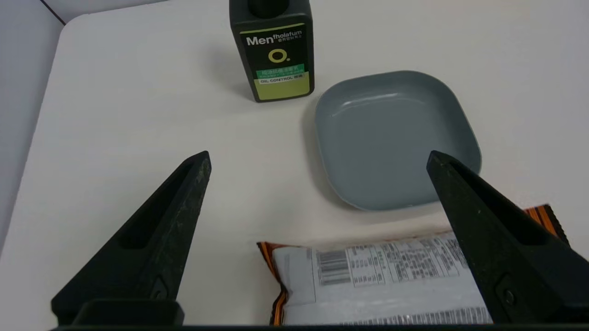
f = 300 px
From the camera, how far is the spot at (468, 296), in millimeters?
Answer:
The depth is 175 millimeters.
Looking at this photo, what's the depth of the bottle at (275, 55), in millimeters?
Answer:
It's about 250 millimeters away.
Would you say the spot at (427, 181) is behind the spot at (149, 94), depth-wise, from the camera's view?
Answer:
No.
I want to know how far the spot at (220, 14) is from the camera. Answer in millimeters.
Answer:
Close to 376 millimeters.
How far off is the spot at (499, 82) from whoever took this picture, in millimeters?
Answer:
299 millimeters from the camera.
